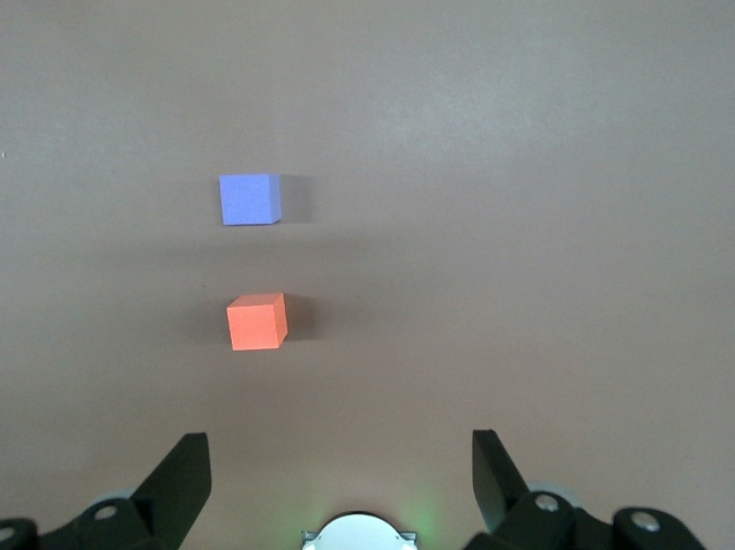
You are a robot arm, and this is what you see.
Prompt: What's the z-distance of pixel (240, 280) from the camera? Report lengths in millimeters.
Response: About 635 millimeters

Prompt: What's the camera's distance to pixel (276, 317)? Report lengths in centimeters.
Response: About 59.1 centimeters

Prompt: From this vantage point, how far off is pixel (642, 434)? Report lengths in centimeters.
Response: About 66.6 centimeters

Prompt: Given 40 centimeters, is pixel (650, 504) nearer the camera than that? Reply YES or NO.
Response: NO

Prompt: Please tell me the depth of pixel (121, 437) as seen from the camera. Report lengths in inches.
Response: About 27.6 inches

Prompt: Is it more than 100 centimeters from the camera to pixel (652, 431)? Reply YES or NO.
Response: NO

